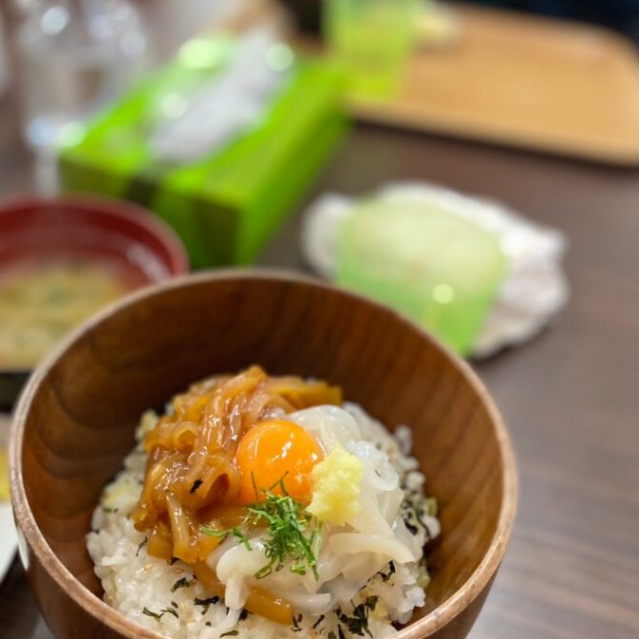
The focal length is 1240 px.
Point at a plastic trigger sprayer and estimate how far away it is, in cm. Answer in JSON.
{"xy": [69, 2], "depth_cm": 81.7}
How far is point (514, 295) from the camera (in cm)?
69.4
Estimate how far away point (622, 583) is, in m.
0.562
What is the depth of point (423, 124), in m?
0.864
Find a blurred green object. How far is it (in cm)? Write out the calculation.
Pixel: (220, 175)
Opposite edges: (63, 182), (347, 121)
Span in the image = √((347 − 63)² + (182 − 121)²) = 290 px
True span ≈ 17.2 cm
Depth = focal length × true span / span in the image = 1240 × 17.2 / 290 = 73.5 cm
